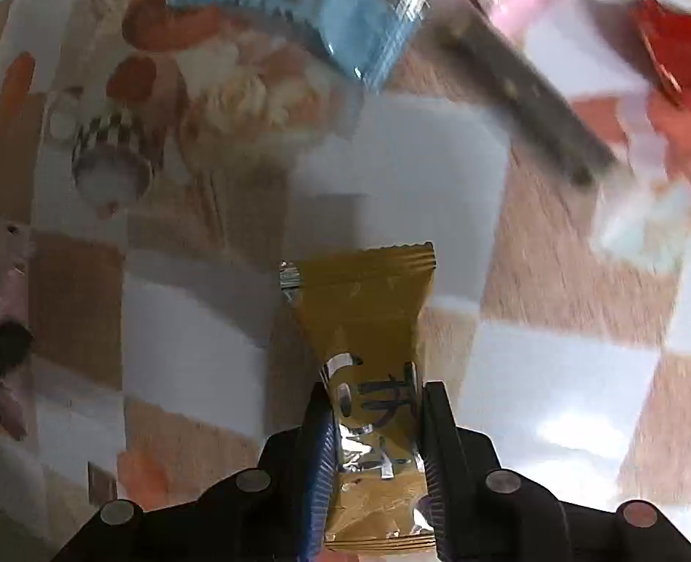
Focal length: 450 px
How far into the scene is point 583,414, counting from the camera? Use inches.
6.0 in.

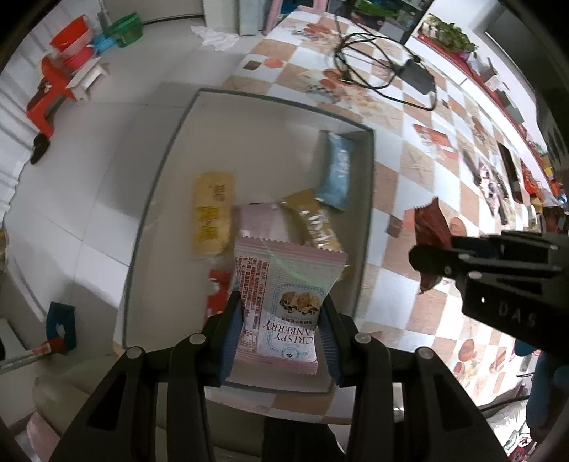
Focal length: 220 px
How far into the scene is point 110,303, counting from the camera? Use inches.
27.6 in.

